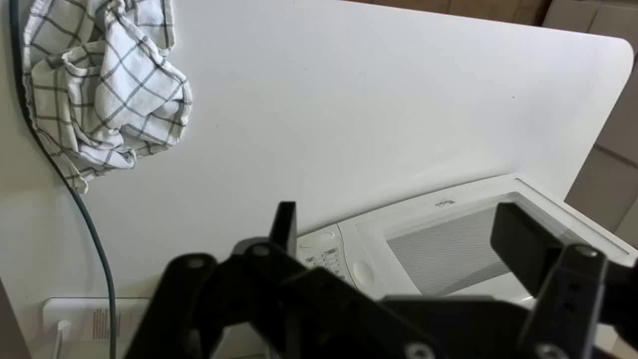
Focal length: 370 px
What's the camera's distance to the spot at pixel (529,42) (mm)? 667
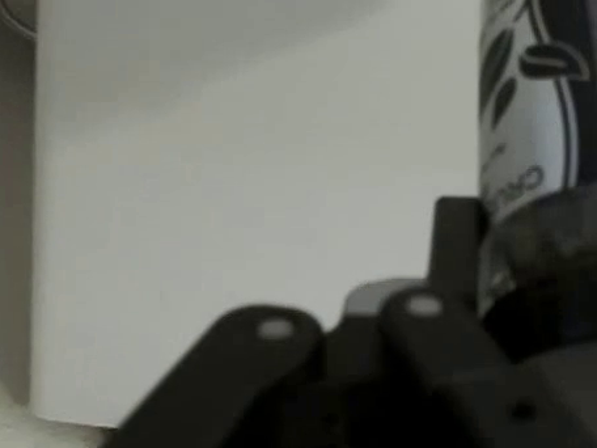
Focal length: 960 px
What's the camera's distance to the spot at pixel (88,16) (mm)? 261
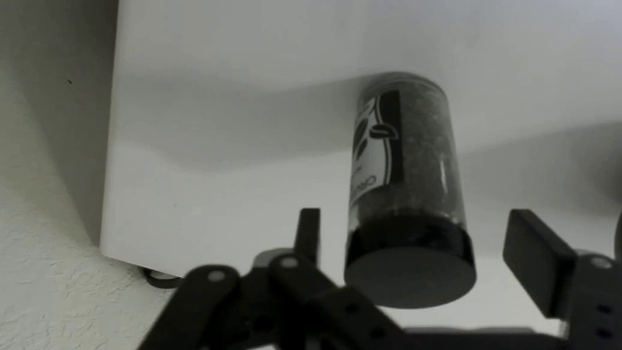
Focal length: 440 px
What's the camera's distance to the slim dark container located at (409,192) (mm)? 146
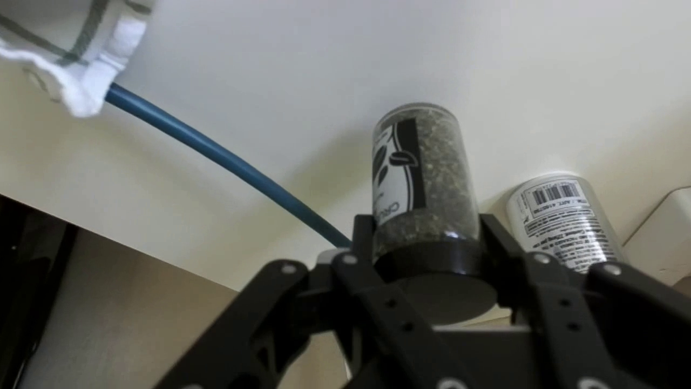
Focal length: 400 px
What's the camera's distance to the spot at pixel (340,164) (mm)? 242
